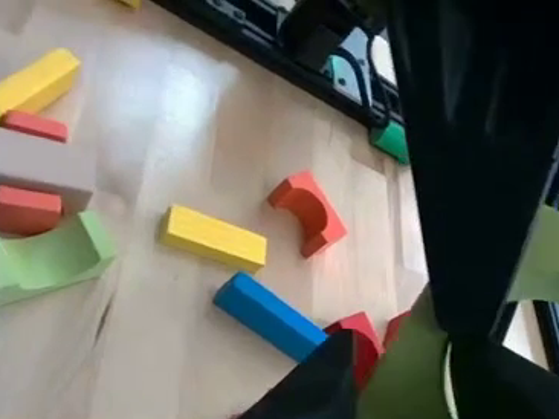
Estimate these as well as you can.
(1) When the green arch block seen at (19, 268) and the yellow block seen at (199, 234) are slid together sideways, which edge of the yellow block seen at (199, 234) makes contact, left or right?
1) right 2) left
Solution: 2
(2) If this photo were rotated 90 degrees counterclockwise, would the yellow block seen at (199, 234) end up above or below the green arch block seen at (19, 268)?
1) above 2) below
Solution: 1
